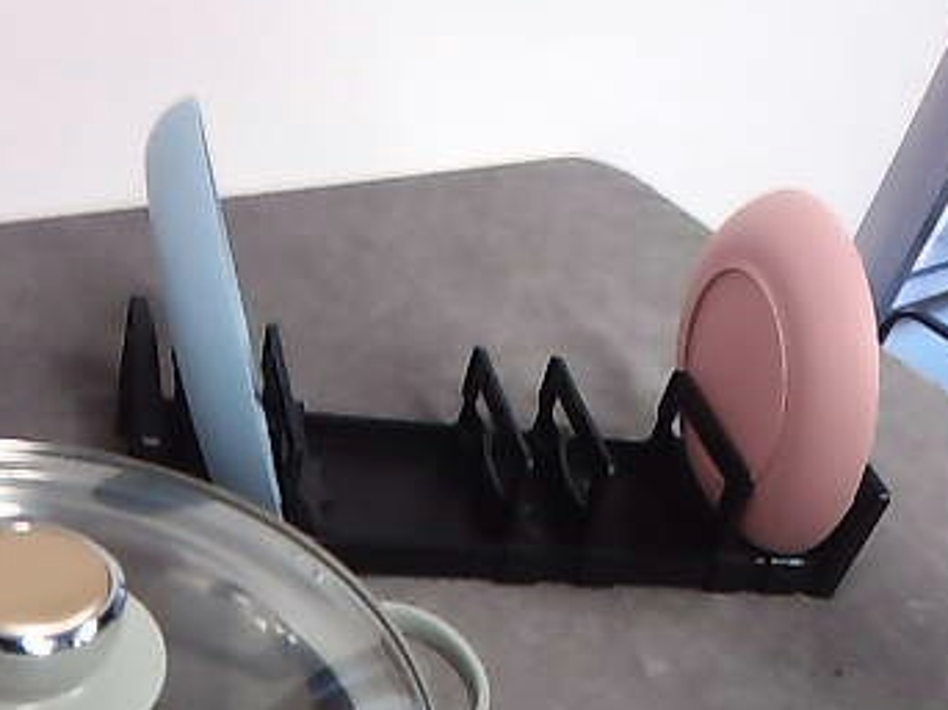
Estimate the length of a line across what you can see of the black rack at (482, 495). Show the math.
Actual size ≈ 11.0 cm
Opposite edges: (559, 578), (579, 391)
Apparent size = √((579 - 559)² + (578 - 391)²) = 188 px
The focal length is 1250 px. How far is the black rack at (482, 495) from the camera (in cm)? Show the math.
Depth = focal length · actual size / apparent size = 1250 · 11.0 / 188 = 73.1 cm
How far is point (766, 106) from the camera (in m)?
1.408
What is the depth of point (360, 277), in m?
0.885
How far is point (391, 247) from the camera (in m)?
0.934
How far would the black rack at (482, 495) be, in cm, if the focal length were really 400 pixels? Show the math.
Depth = focal length · actual size / apparent size = 400 · 11.0 / 188 = 23.4 cm
